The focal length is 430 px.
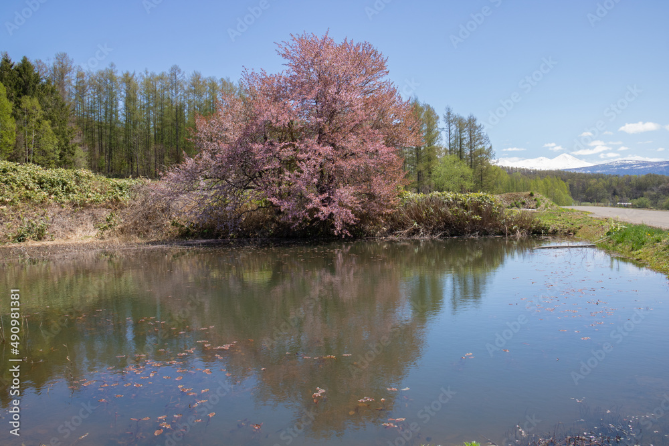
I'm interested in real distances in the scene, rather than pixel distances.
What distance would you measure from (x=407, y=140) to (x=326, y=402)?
1603 cm

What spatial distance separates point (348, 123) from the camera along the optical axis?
17.3 m

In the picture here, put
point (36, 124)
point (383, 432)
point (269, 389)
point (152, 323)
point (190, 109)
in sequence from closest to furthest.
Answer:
point (383, 432) → point (269, 389) → point (152, 323) → point (36, 124) → point (190, 109)

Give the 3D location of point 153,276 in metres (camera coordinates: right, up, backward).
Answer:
(-4.42, -1.31, -10.51)

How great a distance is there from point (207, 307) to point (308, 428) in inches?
176

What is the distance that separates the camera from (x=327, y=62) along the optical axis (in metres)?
16.8

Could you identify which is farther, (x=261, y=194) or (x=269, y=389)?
(x=261, y=194)

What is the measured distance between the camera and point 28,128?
39.9 meters

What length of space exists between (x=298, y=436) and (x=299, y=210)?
13.7 m

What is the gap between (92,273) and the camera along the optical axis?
35.6 feet

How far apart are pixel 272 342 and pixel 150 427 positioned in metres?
2.20

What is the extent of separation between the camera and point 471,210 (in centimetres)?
1881

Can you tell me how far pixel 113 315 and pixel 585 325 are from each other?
7256mm

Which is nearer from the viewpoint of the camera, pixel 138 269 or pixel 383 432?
pixel 383 432

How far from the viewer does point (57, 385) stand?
4.53 metres

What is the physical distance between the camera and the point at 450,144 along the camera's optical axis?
177 ft

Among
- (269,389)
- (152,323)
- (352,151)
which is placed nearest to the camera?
(269,389)

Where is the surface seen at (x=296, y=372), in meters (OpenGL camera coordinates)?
(-0.42, -1.63, -4.71)

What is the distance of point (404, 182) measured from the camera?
1933 centimetres

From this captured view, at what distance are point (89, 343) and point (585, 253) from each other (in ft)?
42.1

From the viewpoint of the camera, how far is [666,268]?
9.59 meters

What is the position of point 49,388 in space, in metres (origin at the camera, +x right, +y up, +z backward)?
(-2.96, -1.72, -4.47)

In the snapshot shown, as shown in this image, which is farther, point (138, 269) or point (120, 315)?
point (138, 269)
